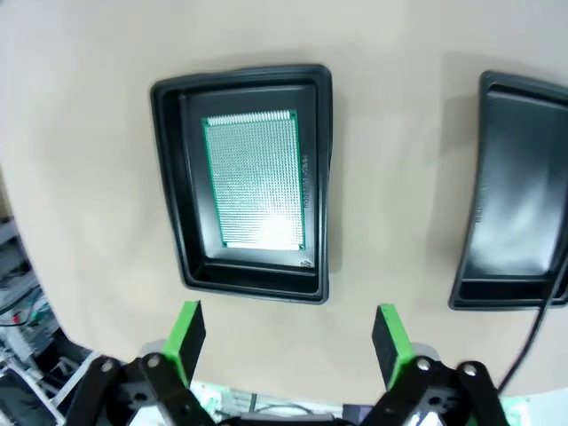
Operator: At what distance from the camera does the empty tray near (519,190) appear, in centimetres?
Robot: 21.1 centimetres.
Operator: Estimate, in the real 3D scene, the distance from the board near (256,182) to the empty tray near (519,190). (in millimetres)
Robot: 225 millimetres.
